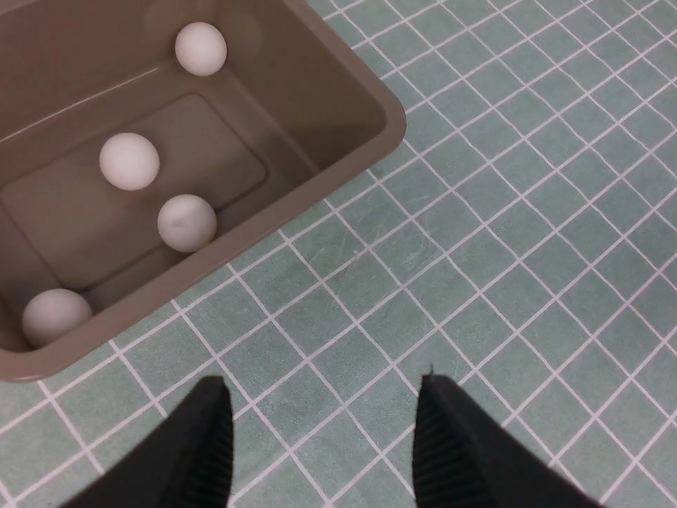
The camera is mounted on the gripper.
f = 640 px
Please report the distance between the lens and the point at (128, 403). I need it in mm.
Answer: 386
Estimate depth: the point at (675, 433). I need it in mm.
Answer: 469
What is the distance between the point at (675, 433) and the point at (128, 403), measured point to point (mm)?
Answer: 382
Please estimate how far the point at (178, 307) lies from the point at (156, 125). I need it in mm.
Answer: 146
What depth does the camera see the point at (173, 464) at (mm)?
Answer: 82
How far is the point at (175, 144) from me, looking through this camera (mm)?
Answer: 471
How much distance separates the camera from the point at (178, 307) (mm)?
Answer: 421
